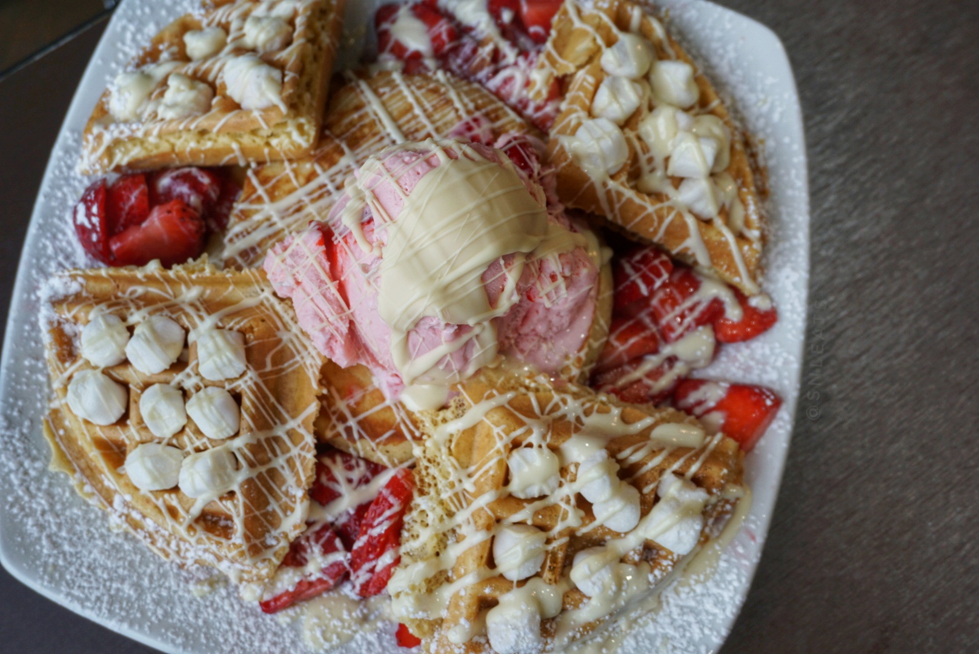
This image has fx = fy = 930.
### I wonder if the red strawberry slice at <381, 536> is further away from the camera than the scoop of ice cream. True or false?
True

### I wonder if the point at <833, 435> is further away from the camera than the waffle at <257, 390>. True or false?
True

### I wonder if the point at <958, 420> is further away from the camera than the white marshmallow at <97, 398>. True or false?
True

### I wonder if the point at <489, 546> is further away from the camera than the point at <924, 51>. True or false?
False

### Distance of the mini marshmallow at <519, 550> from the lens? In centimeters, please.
22 cm

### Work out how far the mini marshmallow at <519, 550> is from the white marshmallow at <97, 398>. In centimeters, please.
11 cm

